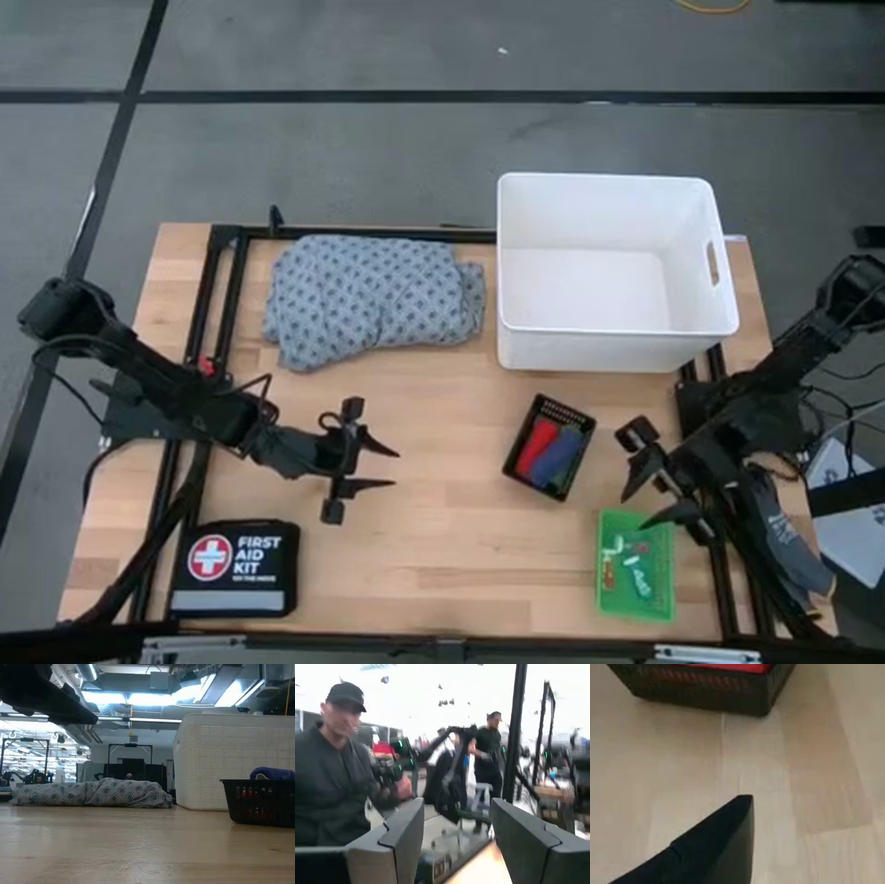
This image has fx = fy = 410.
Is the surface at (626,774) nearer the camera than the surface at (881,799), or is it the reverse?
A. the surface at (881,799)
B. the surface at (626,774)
A. the surface at (881,799)
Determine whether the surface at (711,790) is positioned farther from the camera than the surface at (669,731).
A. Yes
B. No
B. No
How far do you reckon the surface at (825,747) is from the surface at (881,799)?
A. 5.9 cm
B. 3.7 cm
A. 5.9 cm
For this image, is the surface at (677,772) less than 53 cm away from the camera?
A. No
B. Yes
B. Yes
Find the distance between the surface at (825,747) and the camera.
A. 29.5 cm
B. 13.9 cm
A. 29.5 cm
